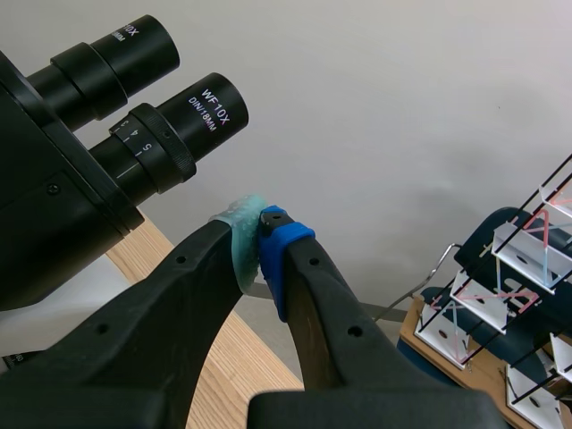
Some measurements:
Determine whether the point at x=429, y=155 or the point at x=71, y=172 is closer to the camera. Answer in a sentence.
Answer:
Looking at the point at x=429, y=155 and the point at x=71, y=172, the camera sits closer to the point at x=71, y=172.
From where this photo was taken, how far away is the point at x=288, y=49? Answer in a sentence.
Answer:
Looking through the camera, the point at x=288, y=49 is about 91.3 centimeters away.
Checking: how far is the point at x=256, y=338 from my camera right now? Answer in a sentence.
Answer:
The point at x=256, y=338 has a depth from the camera of 48.7 centimeters.
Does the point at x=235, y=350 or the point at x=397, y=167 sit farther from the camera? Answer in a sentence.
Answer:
Out of the point at x=235, y=350 and the point at x=397, y=167, the one further from the camera is the point at x=397, y=167.
